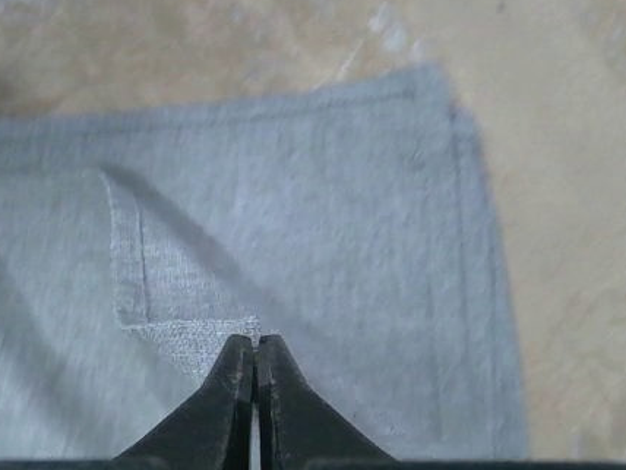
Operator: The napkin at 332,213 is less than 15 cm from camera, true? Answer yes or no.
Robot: no
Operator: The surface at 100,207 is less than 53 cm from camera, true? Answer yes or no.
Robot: yes
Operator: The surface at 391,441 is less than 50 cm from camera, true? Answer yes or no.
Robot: yes
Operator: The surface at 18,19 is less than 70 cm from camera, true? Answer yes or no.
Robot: yes
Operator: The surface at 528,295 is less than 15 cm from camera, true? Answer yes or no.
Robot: no
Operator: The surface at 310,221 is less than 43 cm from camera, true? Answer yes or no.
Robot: yes
